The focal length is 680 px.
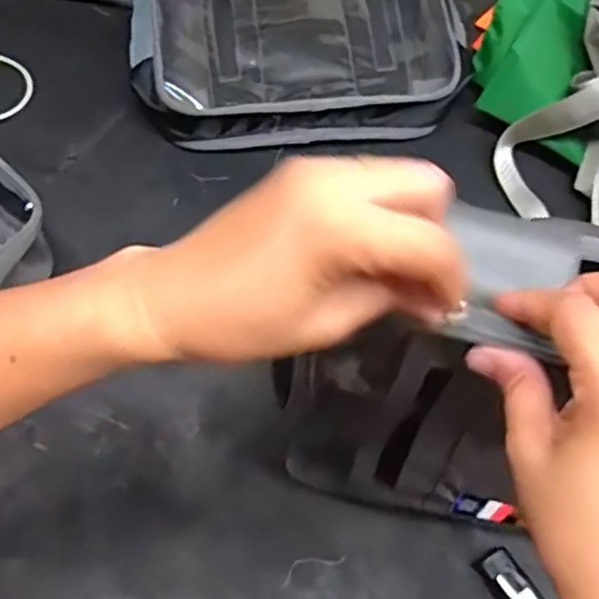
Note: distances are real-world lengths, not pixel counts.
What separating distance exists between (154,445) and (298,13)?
15.83 inches

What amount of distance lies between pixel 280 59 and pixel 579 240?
14.24 inches

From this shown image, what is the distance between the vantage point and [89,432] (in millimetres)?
478

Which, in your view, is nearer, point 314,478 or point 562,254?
point 562,254

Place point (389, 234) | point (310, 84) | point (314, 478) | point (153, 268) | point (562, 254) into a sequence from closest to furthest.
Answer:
point (389, 234) → point (153, 268) → point (562, 254) → point (314, 478) → point (310, 84)

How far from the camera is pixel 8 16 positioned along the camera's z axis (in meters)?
0.684

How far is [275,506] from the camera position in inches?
18.15

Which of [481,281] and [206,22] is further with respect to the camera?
[206,22]

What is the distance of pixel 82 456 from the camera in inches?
18.55

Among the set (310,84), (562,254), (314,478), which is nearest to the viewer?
(562,254)

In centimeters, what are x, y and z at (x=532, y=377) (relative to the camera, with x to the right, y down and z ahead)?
(9.7, 3.3, 28.6)

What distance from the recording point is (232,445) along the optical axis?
1.588ft

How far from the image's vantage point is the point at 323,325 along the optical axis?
246mm

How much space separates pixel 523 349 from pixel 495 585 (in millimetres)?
227

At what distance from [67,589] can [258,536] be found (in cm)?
12.6

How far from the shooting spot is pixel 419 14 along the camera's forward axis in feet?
2.187

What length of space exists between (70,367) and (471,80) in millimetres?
497

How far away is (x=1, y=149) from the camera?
0.598m

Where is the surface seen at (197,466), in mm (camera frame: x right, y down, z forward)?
(-71, 116, 470)

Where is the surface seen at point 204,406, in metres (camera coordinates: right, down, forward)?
(-0.069, 0.078, 0.489)

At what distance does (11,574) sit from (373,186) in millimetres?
361

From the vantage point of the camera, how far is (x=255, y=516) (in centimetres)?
45.6

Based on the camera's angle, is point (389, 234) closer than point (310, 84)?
Yes
